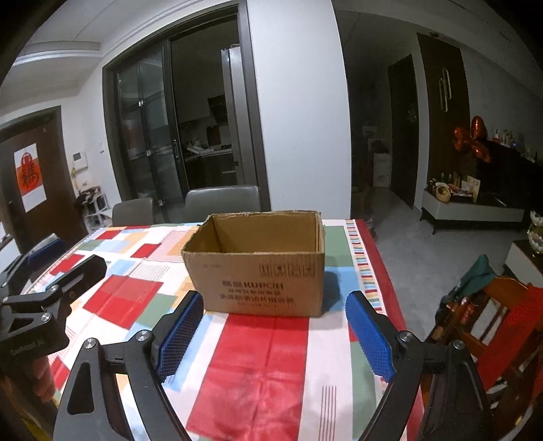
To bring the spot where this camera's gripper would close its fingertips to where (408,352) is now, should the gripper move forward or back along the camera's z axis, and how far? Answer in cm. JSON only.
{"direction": "back", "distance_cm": 6.7}

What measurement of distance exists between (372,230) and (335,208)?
775 millimetres

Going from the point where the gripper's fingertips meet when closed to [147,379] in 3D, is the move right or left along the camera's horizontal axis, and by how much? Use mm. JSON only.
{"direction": "left", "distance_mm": 46}

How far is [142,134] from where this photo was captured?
148.8 centimetres

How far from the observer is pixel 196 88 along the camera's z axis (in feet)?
9.515

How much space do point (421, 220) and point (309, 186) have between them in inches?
65.67

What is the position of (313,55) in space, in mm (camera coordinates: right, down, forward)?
(249, -1150, 968)

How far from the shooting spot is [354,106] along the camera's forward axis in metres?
3.078

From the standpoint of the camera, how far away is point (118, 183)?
1647 millimetres

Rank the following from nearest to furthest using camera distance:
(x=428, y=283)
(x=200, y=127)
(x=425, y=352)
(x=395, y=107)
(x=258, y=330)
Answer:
1. (x=425, y=352)
2. (x=258, y=330)
3. (x=428, y=283)
4. (x=395, y=107)
5. (x=200, y=127)

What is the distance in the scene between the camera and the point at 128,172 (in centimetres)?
169.3

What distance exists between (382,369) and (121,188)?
2.356 m

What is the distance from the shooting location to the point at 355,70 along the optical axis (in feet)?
8.630

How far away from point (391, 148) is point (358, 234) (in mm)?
3222

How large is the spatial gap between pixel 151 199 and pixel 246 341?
0.868 metres

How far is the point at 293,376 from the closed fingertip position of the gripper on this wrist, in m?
0.224

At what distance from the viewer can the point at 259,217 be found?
1.410ft

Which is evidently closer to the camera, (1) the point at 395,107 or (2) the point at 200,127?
(1) the point at 395,107

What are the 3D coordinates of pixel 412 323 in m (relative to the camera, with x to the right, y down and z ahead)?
(0.843, 0.548, 0.997)

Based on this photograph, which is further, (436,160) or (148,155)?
(436,160)

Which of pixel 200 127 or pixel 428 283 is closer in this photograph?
pixel 428 283

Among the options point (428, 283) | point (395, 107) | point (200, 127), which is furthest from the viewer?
point (200, 127)

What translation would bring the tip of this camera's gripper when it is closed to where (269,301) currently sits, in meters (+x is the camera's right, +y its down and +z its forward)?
(-0.009, 0.079, 0.218)

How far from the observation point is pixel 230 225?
1.472ft

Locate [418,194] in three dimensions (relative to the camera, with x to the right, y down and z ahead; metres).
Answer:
(1.815, -0.496, 2.167)

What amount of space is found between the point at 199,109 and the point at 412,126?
11.354 feet

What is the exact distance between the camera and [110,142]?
4.756 feet
